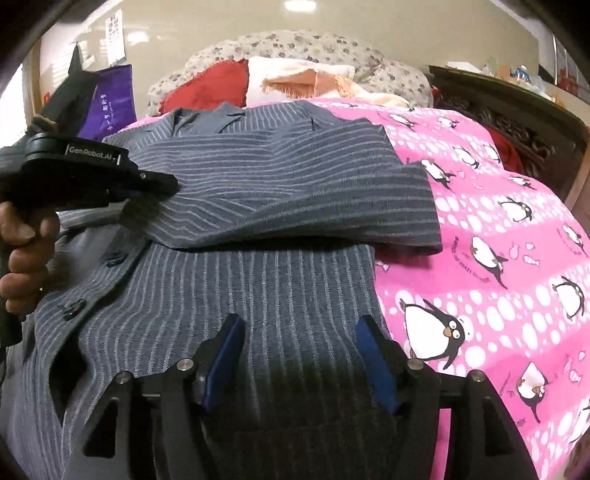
1. Need depth of point column 335, row 311 from the camera. In inches, please.
5.0 inches
2. Estimate the camera's range to point column 479, row 251. In inches, please.
6.5 inches
3. Where in the image can you see a striped grey jacket?
column 257, row 280
